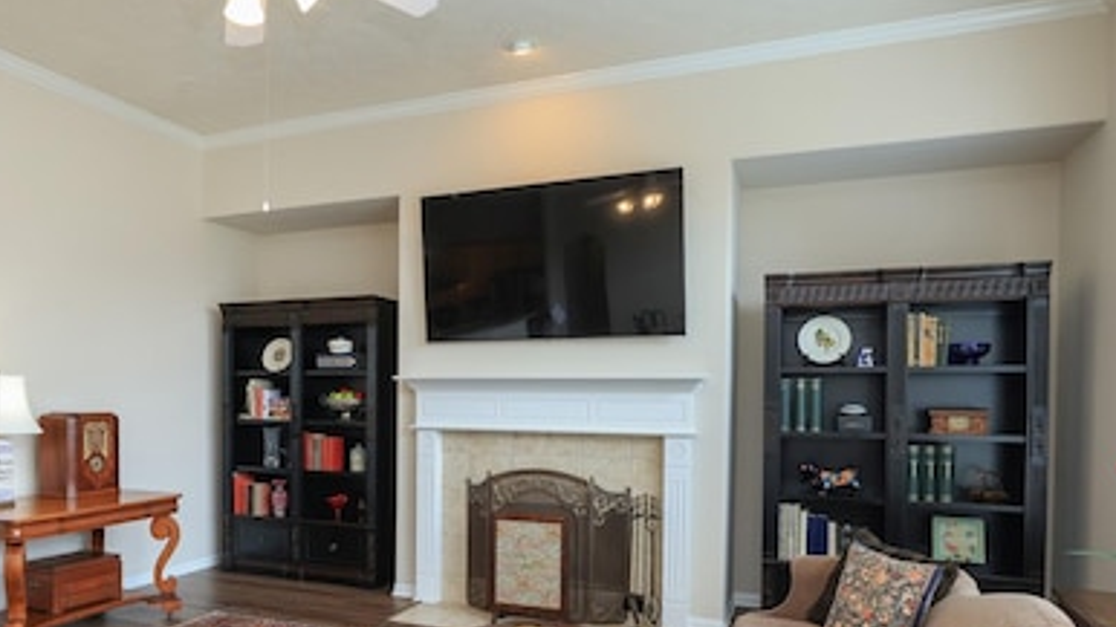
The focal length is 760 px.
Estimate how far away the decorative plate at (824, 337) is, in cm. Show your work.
Opposite edges: (796, 340), (852, 340)
Real size ≈ 30.7 cm
Size in pixels = 852 - 796 = 56 px
Distance from the camera = focal length · real size / size in pixels = 760 · 30.7 / 56 = 416.6 cm
